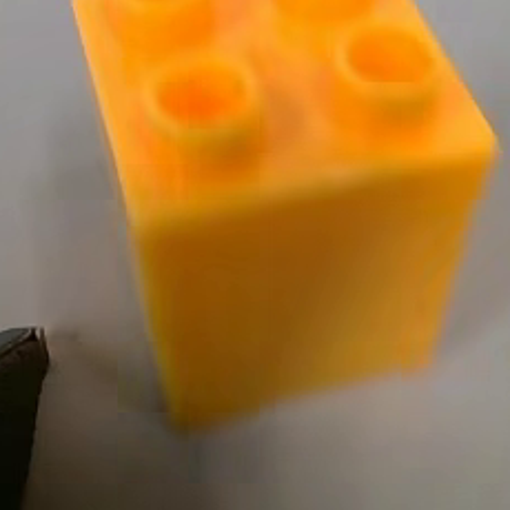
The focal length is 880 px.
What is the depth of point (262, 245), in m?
0.08
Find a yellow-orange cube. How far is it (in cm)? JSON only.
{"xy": [282, 160], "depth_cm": 7.8}
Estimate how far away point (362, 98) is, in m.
0.08
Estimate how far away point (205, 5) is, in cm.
8.5
